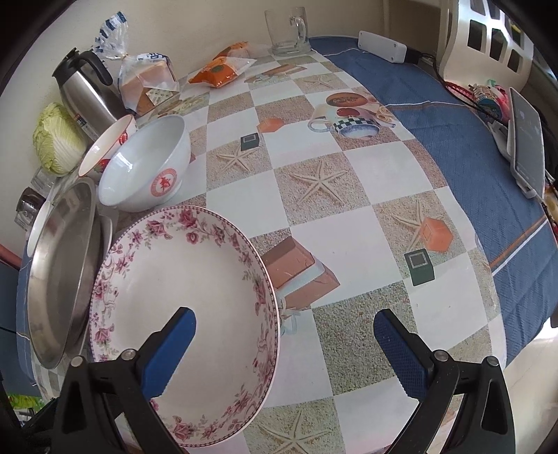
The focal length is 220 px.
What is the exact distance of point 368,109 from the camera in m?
0.20

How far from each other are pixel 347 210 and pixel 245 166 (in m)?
0.10

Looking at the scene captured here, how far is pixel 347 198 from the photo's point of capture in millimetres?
160

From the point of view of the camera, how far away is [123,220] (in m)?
0.20

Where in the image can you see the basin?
[59,275]

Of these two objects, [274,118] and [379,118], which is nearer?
[379,118]

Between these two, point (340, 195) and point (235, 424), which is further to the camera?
point (340, 195)

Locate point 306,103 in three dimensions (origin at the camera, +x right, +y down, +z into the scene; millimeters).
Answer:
(28, -174, 218)

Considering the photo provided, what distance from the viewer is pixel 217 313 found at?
0.14 m

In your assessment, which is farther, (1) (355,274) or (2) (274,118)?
(2) (274,118)

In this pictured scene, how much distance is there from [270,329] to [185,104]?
373 millimetres

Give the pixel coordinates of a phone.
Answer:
(526, 136)

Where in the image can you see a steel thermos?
(87, 94)

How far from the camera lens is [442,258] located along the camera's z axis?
12.8cm

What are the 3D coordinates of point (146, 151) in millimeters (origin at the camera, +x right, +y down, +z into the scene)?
(-157, -109, 191)

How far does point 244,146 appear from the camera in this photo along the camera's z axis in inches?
7.99

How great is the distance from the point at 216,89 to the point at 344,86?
210mm

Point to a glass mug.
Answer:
(287, 31)

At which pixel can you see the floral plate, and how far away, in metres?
[203,268], 0.152 metres

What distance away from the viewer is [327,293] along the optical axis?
5.40 inches

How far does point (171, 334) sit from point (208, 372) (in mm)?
65

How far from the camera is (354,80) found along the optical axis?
22.8cm
